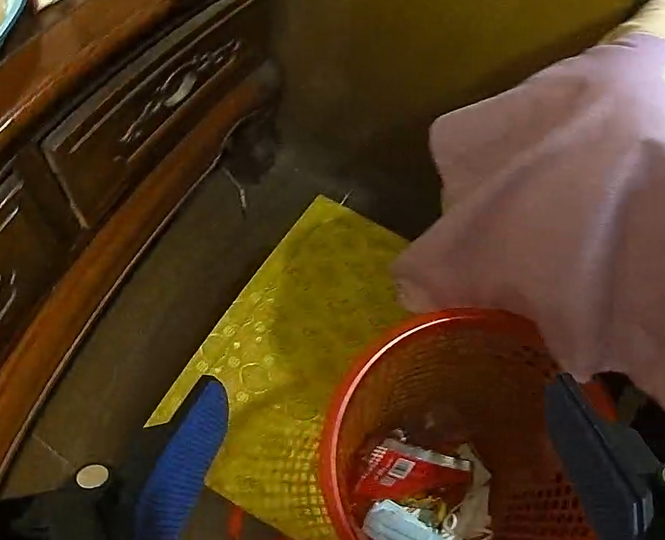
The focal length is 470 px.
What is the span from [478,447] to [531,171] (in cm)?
28.7

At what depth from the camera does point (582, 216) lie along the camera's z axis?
8.77 inches

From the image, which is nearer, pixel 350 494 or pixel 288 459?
pixel 350 494

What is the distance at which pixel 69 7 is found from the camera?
1.055 feet

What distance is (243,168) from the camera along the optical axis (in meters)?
0.767

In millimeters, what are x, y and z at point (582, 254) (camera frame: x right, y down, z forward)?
(136, -8, 229)

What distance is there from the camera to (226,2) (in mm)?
432

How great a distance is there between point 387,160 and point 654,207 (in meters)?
0.547

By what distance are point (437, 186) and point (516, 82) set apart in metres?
0.233

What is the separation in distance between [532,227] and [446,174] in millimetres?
116

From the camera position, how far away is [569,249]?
234mm

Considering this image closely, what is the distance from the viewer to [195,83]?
1.519ft

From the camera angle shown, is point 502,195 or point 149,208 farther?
point 149,208

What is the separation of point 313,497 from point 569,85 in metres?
0.401

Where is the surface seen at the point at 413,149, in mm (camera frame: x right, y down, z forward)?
(120, -181, 679)

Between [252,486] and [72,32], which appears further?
[252,486]

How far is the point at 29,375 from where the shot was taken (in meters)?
0.385

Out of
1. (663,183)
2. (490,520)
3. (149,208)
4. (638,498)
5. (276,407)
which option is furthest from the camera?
(149,208)

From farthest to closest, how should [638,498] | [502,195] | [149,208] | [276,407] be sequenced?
[149,208]
[276,407]
[502,195]
[638,498]

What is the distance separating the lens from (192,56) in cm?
43.3

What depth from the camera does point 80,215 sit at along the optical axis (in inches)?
15.27

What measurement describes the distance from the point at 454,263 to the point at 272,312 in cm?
24.2

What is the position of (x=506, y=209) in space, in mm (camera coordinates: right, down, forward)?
(104, -36, 263)
